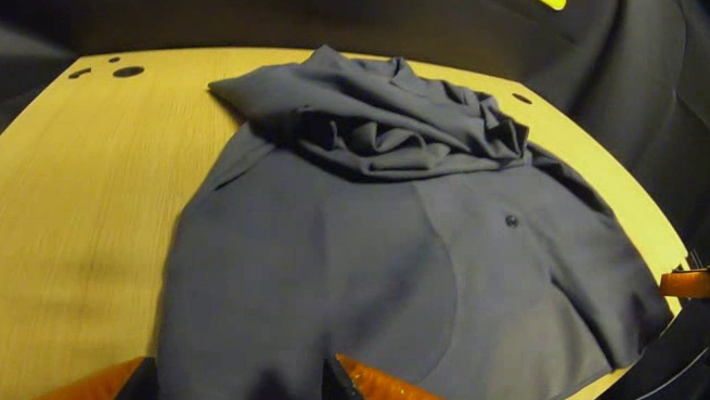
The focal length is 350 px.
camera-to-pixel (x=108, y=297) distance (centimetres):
17.2
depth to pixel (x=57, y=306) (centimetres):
15.2
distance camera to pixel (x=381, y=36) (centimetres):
65.8
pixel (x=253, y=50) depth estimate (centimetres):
60.5
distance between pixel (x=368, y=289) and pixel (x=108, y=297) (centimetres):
17.3
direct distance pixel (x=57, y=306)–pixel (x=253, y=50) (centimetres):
61.7
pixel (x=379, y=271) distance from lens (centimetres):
24.2
